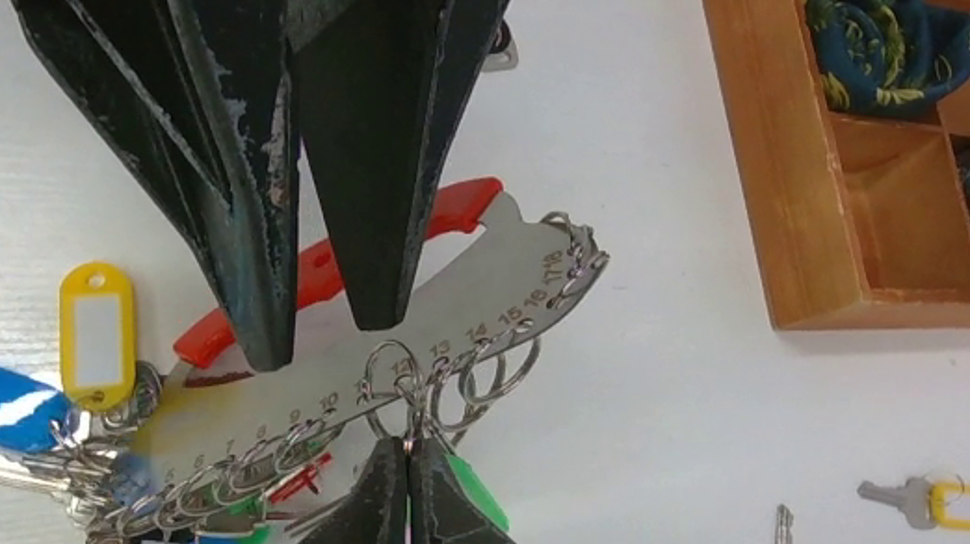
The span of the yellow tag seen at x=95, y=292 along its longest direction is two inches.
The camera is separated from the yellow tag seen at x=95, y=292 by nine inches.
